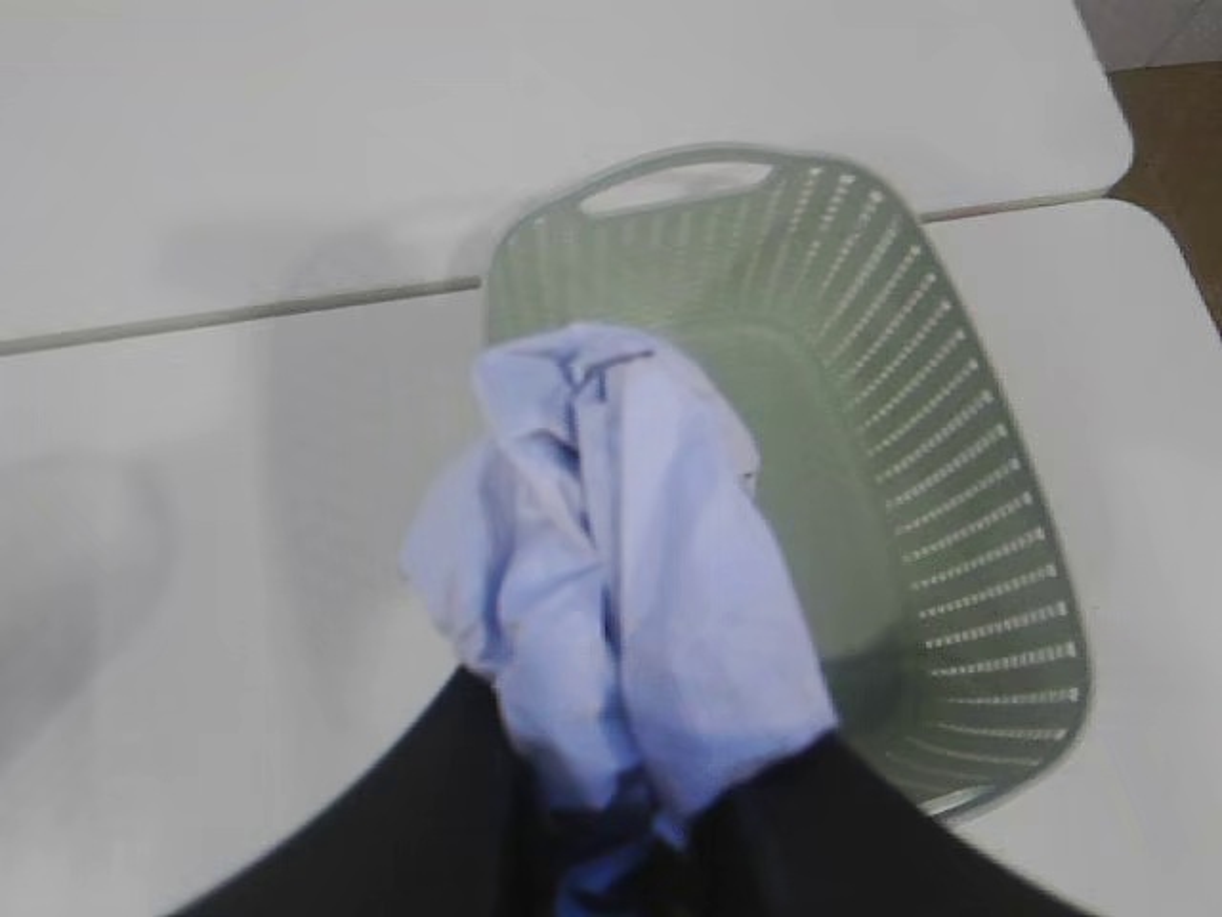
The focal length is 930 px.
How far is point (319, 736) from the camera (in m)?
0.33
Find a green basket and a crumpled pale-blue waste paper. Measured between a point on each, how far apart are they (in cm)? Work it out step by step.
Green basket: pixel (955, 497), depth ~ 31.8 cm
Crumpled pale-blue waste paper: pixel (611, 554), depth ~ 9.8 cm
Difference across the image ~ 11.6 cm
Depth difference = 31.8 - 9.8 = 22.0 cm
Total distance = sqrt(difference across the image**2 + depth difference**2) = sqrt(11.6**2 + 22.0**2) = 24.9 cm
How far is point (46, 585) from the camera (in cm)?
34.4
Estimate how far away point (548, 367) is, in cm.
11.1
